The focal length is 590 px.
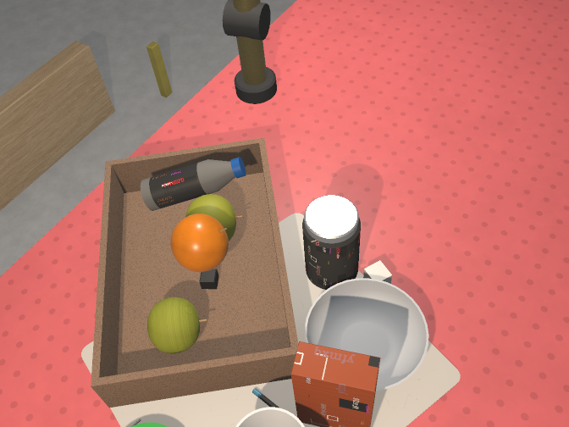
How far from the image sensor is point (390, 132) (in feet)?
3.475

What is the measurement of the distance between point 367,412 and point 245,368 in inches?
6.49

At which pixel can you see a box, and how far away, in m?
(334, 386), 0.632 m

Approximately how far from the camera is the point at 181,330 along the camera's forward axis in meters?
0.775

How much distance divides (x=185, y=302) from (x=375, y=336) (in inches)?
10.44

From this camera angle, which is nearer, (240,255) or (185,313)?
(185,313)

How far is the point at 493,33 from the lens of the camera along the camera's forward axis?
1.209m

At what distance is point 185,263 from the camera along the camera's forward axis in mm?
806

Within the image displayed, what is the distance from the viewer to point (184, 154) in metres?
0.957

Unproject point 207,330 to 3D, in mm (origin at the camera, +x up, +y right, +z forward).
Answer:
(-167, -110, 841)

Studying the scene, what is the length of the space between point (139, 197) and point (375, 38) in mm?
592

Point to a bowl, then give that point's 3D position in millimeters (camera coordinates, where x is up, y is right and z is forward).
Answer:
(371, 326), at (-158, 121, 827)

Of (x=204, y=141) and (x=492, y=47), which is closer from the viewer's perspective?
(x=204, y=141)

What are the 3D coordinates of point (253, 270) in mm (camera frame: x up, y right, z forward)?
(-87, -47, 897)

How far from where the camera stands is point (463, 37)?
1208 mm

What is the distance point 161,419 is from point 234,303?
188mm

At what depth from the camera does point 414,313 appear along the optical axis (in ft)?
2.639

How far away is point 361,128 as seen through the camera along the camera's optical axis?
1071mm

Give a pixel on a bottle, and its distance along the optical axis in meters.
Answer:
(190,182), 0.890 meters

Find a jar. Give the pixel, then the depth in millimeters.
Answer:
[331, 241], 769 millimeters

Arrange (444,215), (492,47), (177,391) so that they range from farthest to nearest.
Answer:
(492,47) > (444,215) > (177,391)
